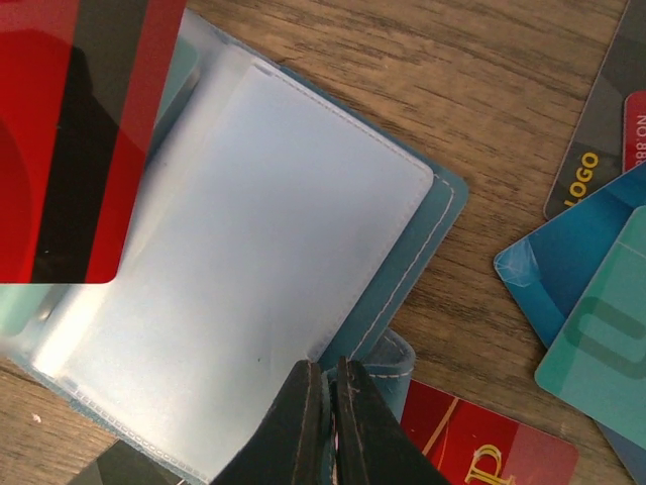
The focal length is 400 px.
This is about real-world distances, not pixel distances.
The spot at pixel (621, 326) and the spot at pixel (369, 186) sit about 0.07 m from each other.
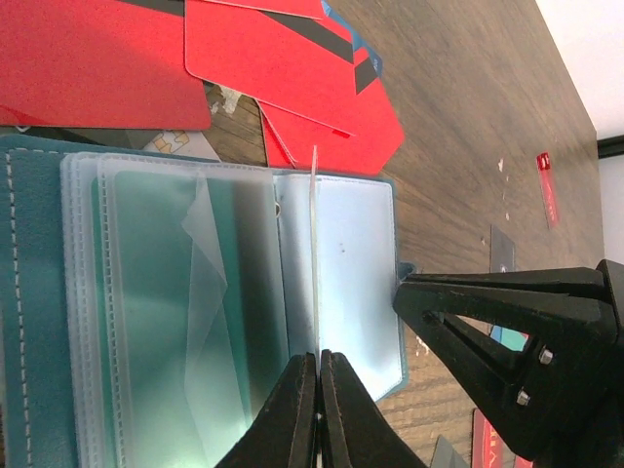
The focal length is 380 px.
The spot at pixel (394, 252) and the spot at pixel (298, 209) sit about 0.06 m from each other.
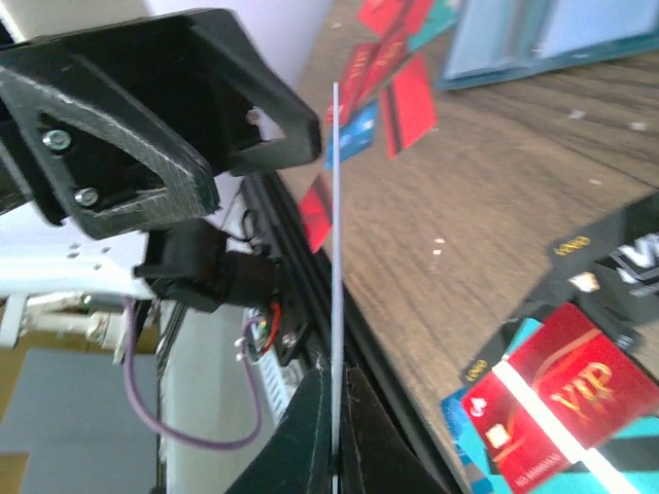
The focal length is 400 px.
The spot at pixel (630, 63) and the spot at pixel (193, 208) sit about 0.22 m from each other.
